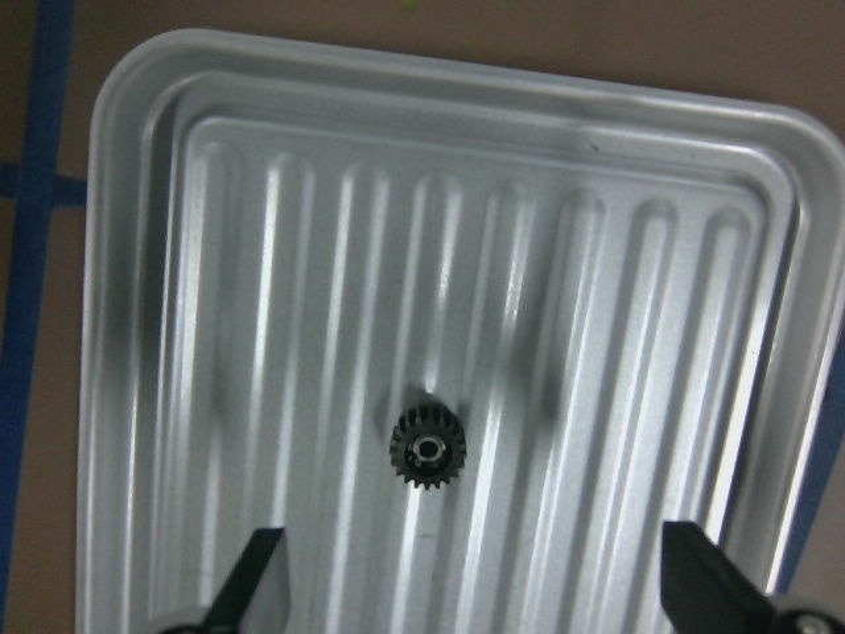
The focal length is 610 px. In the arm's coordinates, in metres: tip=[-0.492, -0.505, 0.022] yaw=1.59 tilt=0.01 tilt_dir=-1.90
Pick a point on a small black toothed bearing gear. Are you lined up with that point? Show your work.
Small black toothed bearing gear: pixel (427, 441)
Spot straight below the gripper: (465, 501)
Offset right in the image ≈ -0.011 m
Offset up in the image ≈ 0.021 m
Image right, in the arm's axes = (cos(yaw), sin(yaw)) = (cos(1.59), sin(1.59)) = (-0.019, 1.000)
Image up, in the arm's axes = (-sin(yaw), cos(yaw)) = (-1.000, -0.019)
Move = offset right × image right + offset up × image up = -0.011 × (-0.019, 1.000) + 0.021 × (-1.000, -0.019) = (-0.021, -0.011) m
New position = tip + move = (-0.492, -0.505) + (-0.021, -0.011) = (-0.513, -0.516) m
Distance to move = √((-0.021)² + (-0.011)²) = 0.024 m
Lined up (within 0.02 m)? 0.024 ≥ 0.02, so no
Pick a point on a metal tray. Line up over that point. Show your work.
Metal tray: pixel (333, 231)
Spot straight below the gripper: (465, 501)
Offset right in the image ≈ -0.035 m
Offset up in the image ≈ 0.081 m
Image right, in the arm's axes = (cos(yaw), sin(yaw)) = (cos(1.59), sin(1.59)) = (-0.019, 1.000)
Image up, in the arm's axes = (-sin(yaw), cos(yaw)) = (-1.000, -0.019)
Move = offset right × image right + offset up × image up = -0.035 × (-0.019, 1.000) + 0.081 × (-1.000, -0.019) = (-0.080, -0.037) m
New position = tip + move = (-0.492, -0.505) + (-0.080, -0.037) = (-0.572, -0.542) m
Distance to move = √((-0.080)² + (-0.037)²) = 0.088 m
Already lined up (within 0.02 m)? 0.088 ≥ 0.02, so no
